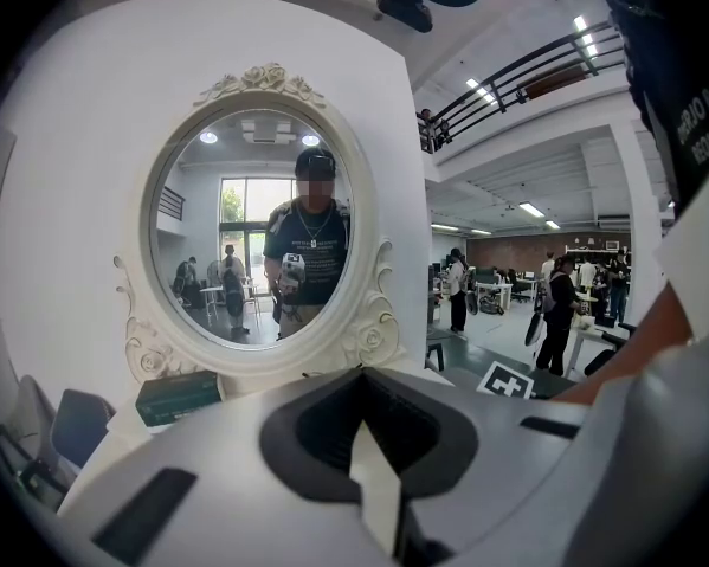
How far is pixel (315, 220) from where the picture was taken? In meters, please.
0.375 m

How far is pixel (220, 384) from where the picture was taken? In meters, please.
0.293 m

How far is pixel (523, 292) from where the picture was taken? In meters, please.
4.290 m

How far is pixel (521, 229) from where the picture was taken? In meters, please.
3.860 m

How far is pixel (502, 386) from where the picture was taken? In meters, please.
0.163 m

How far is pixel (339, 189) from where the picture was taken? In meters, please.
0.375 m

